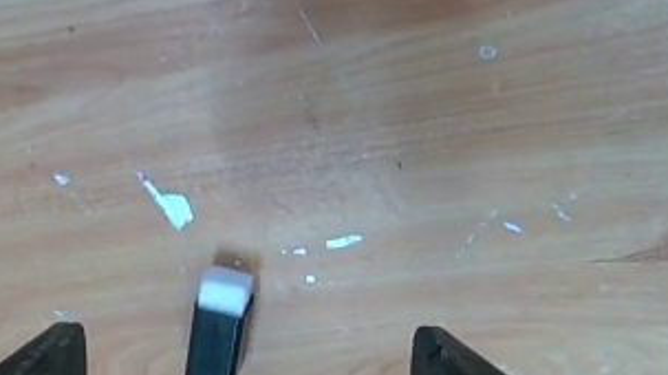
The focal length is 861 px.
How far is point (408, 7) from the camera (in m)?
0.174
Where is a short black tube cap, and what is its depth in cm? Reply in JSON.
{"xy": [219, 336], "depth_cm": 20.7}
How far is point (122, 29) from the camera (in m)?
0.189
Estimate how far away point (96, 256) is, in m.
0.219
